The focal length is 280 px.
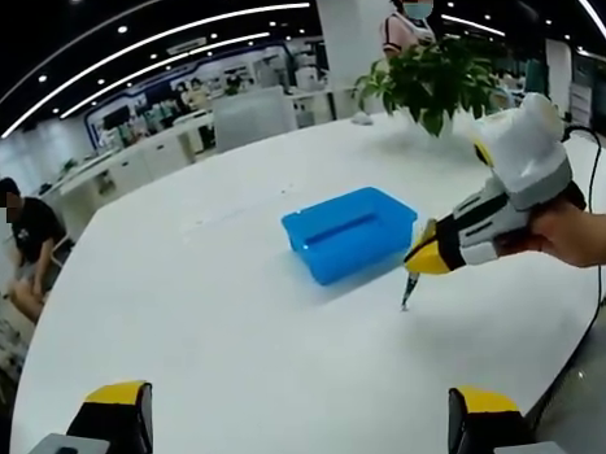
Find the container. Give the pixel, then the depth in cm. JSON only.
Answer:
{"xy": [345, 234], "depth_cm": 43.6}

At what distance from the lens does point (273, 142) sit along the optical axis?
102.8cm

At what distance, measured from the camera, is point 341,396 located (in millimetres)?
224

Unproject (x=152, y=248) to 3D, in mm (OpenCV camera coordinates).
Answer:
(-328, 41, 533)

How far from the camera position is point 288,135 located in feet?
3.498

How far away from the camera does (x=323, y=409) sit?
0.709 feet

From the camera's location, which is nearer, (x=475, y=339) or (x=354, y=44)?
(x=475, y=339)

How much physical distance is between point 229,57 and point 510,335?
5540mm

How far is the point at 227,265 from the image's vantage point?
1.418 ft

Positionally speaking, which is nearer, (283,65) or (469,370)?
(469,370)

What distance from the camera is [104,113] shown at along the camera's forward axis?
3.959m

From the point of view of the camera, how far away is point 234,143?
4.870 feet

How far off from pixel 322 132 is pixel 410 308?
850 millimetres

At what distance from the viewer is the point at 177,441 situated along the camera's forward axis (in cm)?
19.6

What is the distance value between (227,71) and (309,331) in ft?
17.524

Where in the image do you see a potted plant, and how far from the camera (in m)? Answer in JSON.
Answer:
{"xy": [430, 81], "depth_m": 0.532}

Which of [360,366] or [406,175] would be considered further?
[406,175]

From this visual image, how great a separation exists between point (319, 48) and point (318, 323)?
18.513 feet

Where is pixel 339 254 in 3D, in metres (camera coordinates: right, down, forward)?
(0.045, 0.034, 0.334)
